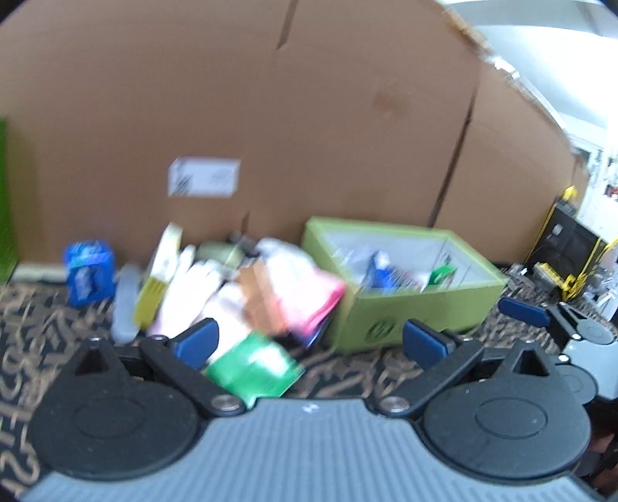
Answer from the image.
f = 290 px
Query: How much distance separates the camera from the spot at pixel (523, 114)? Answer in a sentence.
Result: Seen from the camera, the spot at pixel (523, 114) lies at a depth of 45.4 centimetres.
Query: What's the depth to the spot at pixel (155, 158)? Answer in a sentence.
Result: The spot at pixel (155, 158) sits 28.7 centimetres from the camera.
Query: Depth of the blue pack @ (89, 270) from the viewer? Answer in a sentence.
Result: In camera coordinates, the blue pack @ (89, 270) has a depth of 24.8 centimetres.
